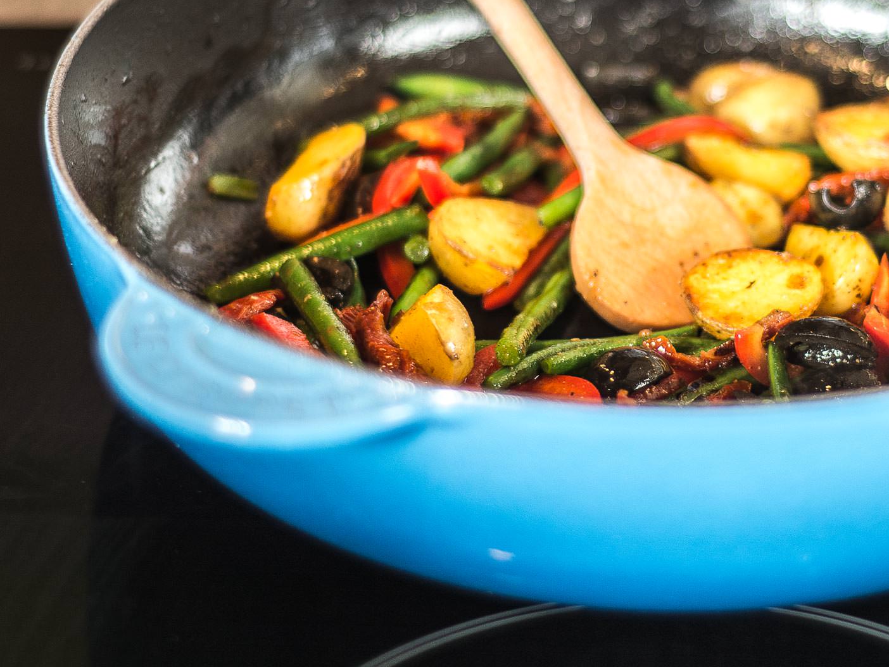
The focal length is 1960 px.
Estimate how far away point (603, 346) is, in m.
0.502
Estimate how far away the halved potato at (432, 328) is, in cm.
49.1
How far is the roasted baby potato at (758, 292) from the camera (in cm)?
49.8
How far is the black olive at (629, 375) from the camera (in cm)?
48.8
